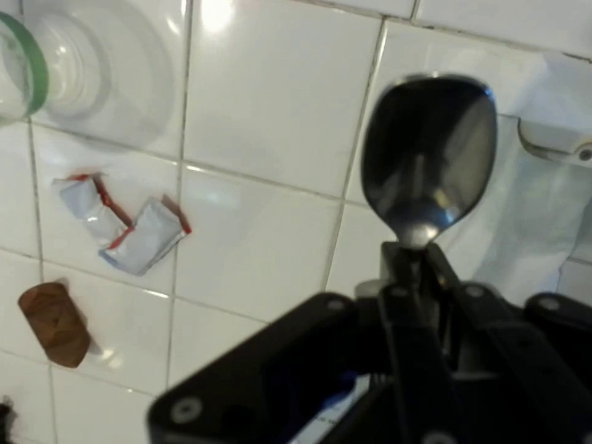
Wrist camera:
Edge to edge, the silvery metal spoon spans 0.045 m.
